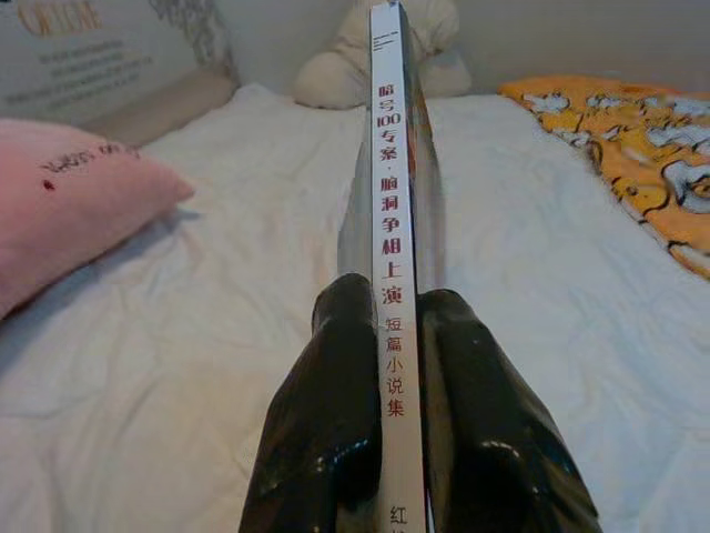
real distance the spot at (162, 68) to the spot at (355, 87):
419 millimetres.
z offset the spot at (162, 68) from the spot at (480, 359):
878 millimetres.
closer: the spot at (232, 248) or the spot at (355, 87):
The spot at (232, 248).
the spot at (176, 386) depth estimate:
324 millimetres.
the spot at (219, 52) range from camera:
1184 millimetres.
